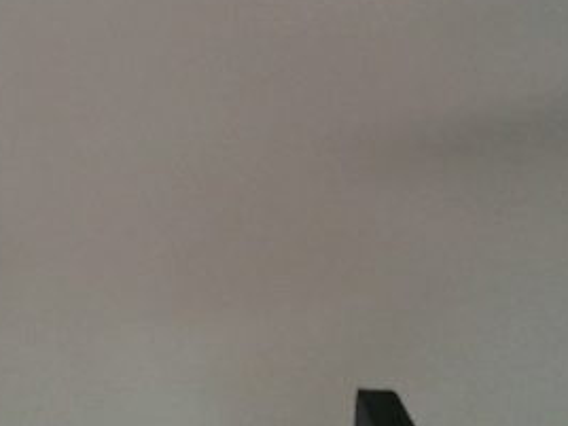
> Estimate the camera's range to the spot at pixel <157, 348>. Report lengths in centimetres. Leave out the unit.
64.1
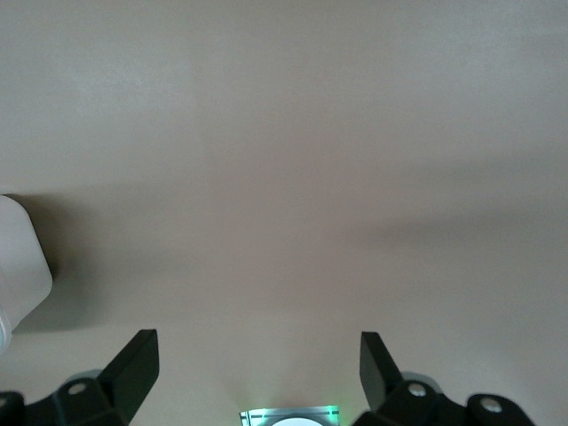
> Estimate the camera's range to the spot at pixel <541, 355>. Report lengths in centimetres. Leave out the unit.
62.9
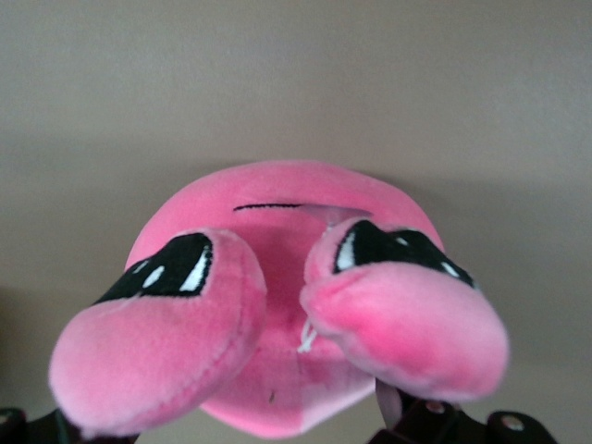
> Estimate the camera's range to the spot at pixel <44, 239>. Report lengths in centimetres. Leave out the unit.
29.0
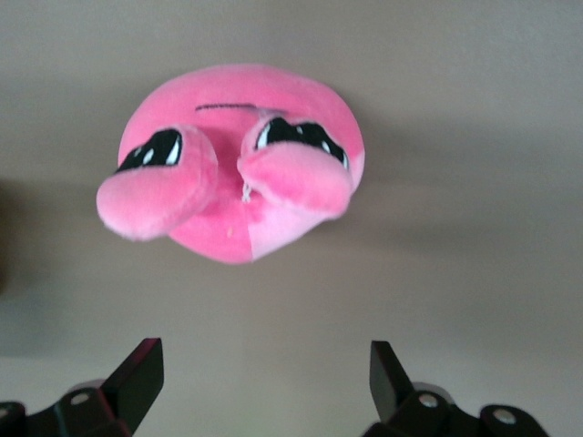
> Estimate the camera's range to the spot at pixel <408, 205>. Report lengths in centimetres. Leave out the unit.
36.2
